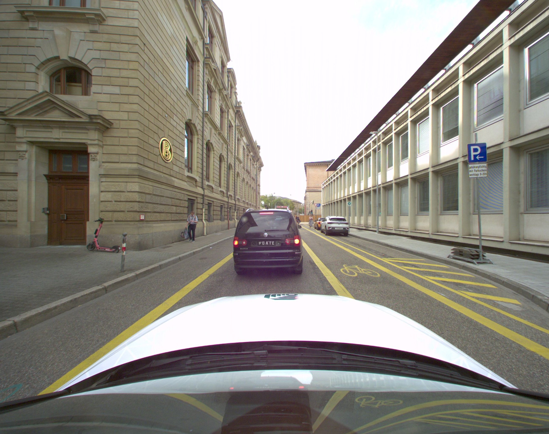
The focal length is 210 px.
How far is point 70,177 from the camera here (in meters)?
8.52

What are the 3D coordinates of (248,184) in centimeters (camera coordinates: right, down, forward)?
(-535, -545, 3681)

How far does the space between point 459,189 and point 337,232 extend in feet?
26.7

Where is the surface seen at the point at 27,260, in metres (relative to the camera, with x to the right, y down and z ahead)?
(-7.40, 1.31, 6.06)

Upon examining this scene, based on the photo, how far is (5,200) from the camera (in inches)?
313

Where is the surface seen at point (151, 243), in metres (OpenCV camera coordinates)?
(-5.58, 1.22, 9.05)

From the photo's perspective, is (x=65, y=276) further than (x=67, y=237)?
No

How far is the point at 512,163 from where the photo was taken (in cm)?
761

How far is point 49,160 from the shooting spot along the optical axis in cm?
855

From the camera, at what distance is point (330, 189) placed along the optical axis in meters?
36.9

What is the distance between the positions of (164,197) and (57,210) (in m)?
3.97

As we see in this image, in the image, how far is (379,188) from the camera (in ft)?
60.6

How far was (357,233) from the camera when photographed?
706 inches

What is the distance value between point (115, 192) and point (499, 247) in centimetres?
1534

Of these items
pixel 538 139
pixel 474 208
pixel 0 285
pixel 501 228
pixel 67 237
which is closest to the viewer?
pixel 0 285

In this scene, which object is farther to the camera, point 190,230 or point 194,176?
point 194,176

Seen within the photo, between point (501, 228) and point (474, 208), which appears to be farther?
point (474, 208)

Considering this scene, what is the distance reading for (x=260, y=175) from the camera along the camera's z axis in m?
54.4

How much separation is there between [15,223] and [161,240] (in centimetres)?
507

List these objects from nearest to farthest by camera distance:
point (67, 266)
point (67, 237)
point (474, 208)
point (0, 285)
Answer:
point (0, 285), point (67, 266), point (67, 237), point (474, 208)

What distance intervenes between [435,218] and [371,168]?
30.2 ft

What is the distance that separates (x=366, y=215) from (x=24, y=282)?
22.3 m

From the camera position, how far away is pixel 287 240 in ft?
15.9
